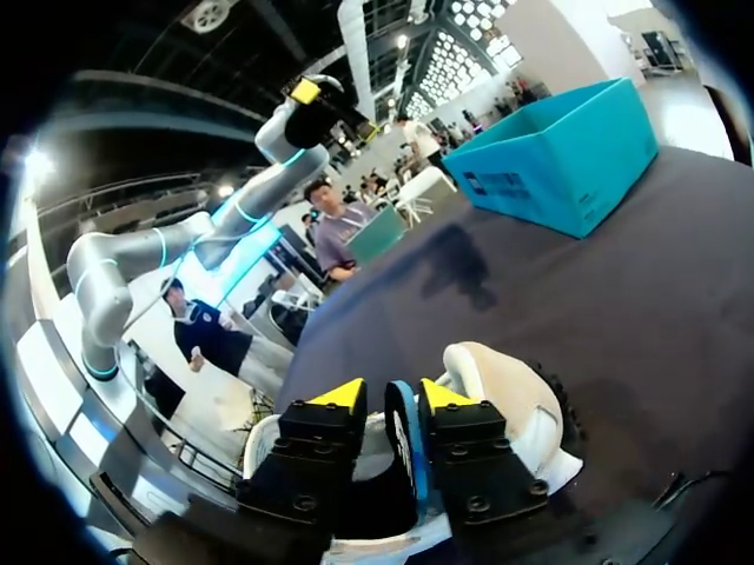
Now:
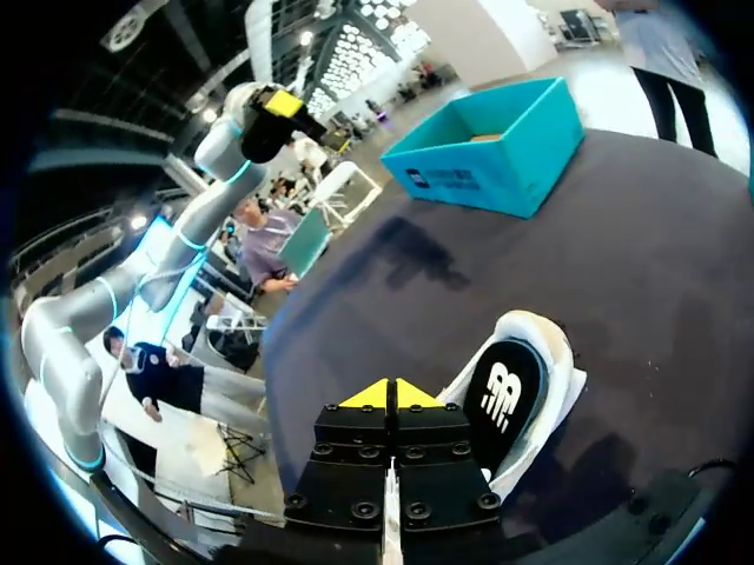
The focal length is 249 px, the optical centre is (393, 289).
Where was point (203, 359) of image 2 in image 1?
[259, 328]
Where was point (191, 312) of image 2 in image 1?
[260, 282]
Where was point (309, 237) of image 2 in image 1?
[380, 233]
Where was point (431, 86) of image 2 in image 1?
[527, 104]
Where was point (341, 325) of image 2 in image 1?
[368, 322]
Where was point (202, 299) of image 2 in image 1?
[274, 273]
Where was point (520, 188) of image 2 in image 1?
[572, 200]
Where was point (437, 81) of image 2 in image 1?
[533, 99]
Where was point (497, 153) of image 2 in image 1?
[542, 151]
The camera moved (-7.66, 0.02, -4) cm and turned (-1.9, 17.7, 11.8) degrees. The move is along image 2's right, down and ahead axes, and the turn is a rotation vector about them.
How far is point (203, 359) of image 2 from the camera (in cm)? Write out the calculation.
Same point in image 1: (259, 328)
Lens distortion: too large to triangulate
Depth by eye ≈ 233.1 cm
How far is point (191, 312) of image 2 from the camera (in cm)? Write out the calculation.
Same point in image 1: (260, 282)
Lens distortion: too large to triangulate
Depth by eye ≈ 293.1 cm
